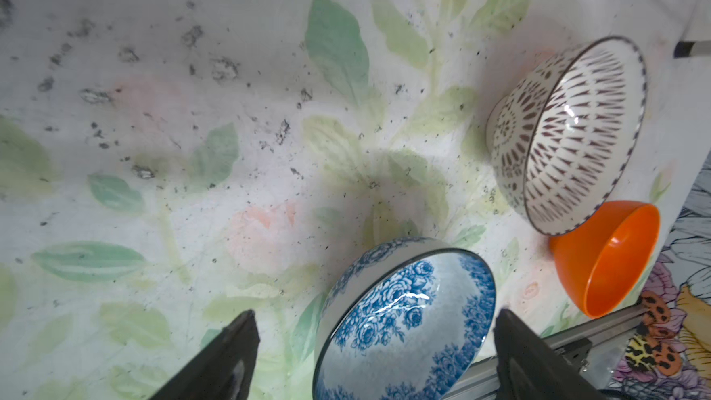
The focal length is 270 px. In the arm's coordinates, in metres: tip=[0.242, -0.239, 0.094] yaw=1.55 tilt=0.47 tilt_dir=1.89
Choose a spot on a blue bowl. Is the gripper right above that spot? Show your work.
Blue bowl: pixel (402, 329)
Going straight down, the gripper lands at: (315, 221)
Offset right in the image ≈ 0.057 m
Offset up in the image ≈ -0.091 m
Image right, in the arm's axes = (cos(yaw), sin(yaw)) = (cos(1.55), sin(1.55)) = (0.021, 1.000)
Image up, in the arm's axes = (-sin(yaw), cos(yaw)) = (-1.000, 0.021)
Move = offset right * image right + offset up * image up = 0.057 * (0.021, 1.000) + (-0.091) * (-1.000, 0.021) = (0.092, 0.055) m
Goal = tip + move = (0.242, -0.239) + (0.092, 0.055) = (0.334, -0.184) m
Distance to move = sqrt(0.092^2 + 0.055^2) = 0.107 m
Lined up (within 0.02 m)? 0.107 >= 0.02, so no
